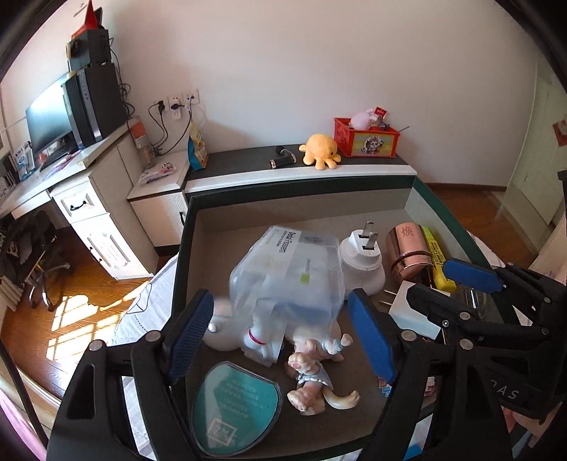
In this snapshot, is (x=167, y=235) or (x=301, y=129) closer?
(x=167, y=235)

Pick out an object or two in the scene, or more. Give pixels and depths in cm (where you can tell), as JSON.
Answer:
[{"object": "dark-rimmed box", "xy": [188, 255], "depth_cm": 17.7}, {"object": "teal case", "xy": [234, 404], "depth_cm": 10.1}, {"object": "white figurines", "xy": [227, 333], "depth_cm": 13.1}, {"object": "clear dental flosser case", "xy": [289, 275]}, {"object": "low cabinet", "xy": [301, 170], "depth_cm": 94.7}, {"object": "doll", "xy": [312, 379], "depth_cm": 11.0}]

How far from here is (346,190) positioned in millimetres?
241

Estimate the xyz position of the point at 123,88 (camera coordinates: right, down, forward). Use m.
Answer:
(-0.832, -0.780, 0.745)

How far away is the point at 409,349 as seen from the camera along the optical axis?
0.061m

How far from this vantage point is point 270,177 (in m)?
0.914

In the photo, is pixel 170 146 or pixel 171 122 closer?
pixel 171 122

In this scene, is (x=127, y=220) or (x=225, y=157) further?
(x=225, y=157)

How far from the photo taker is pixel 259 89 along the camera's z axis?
94.1 cm

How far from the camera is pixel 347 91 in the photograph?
0.989 m

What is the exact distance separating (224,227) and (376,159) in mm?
1069

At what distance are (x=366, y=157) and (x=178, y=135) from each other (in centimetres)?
103.2

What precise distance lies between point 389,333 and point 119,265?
1230mm

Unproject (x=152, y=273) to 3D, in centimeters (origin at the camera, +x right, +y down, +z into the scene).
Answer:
(-69.2, 21.6, 103.9)

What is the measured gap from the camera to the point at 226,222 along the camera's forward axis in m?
0.239

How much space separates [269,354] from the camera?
0.415 ft

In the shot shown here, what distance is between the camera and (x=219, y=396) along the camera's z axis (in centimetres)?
10.4

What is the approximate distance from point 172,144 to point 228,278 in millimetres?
1150
